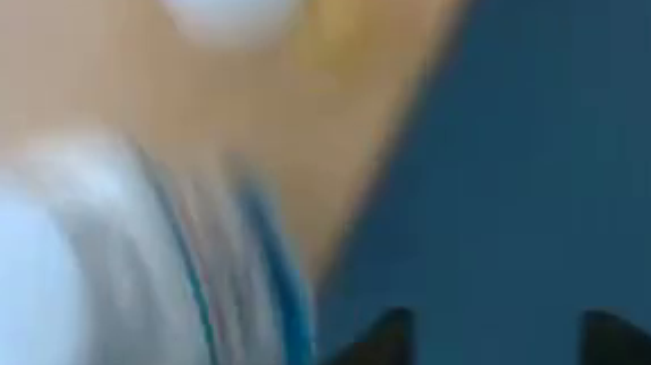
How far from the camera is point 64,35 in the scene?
213 mm

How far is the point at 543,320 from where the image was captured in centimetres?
29.9

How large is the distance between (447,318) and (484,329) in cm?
1.6

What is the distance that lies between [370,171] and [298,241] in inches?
0.99

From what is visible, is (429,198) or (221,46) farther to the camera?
(429,198)

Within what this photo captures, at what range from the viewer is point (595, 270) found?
0.292 meters

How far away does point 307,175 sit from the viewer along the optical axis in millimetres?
187

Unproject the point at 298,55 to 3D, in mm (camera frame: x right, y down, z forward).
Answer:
(-6, -32, 191)

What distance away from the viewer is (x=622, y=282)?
0.288m

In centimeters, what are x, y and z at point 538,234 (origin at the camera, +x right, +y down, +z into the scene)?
(9.0, 2.2, 29.9)

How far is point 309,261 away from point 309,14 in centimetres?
6.3

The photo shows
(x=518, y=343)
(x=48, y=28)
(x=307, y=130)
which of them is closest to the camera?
(x=307, y=130)

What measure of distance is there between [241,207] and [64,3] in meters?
0.078

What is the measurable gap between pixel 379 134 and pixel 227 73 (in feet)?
0.144

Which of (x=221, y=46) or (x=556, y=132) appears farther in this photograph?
(x=556, y=132)

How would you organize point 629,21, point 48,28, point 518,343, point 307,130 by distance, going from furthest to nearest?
1. point 518,343
2. point 629,21
3. point 48,28
4. point 307,130

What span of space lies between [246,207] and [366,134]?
0.117ft

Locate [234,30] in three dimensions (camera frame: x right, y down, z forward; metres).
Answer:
(-0.023, -0.039, 0.198)

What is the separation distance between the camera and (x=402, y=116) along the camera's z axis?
0.183 metres

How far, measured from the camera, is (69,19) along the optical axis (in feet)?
0.698

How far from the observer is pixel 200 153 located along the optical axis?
0.644 ft

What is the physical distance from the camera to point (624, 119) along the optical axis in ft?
0.922

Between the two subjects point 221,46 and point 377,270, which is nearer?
point 221,46
